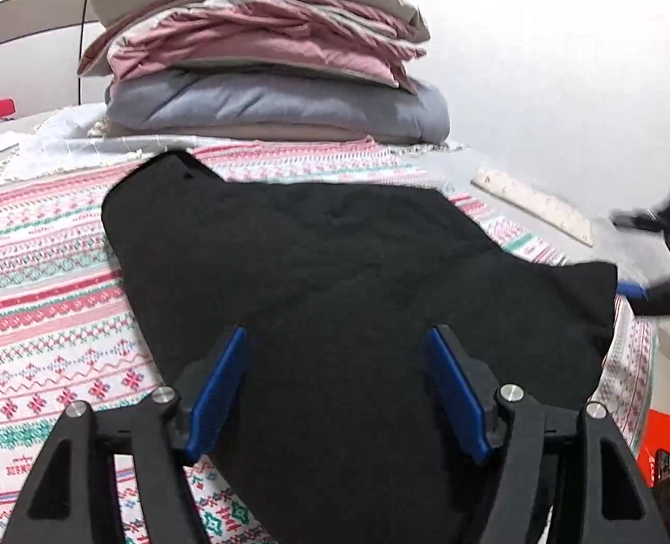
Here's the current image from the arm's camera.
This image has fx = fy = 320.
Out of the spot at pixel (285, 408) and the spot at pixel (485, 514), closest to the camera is the spot at pixel (485, 514).
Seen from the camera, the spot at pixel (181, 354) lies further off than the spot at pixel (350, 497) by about 5.0 centimeters.
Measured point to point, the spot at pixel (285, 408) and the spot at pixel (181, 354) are 6.1 centimeters apart.
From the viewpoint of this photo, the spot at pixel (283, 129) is 61.1 centimeters away.
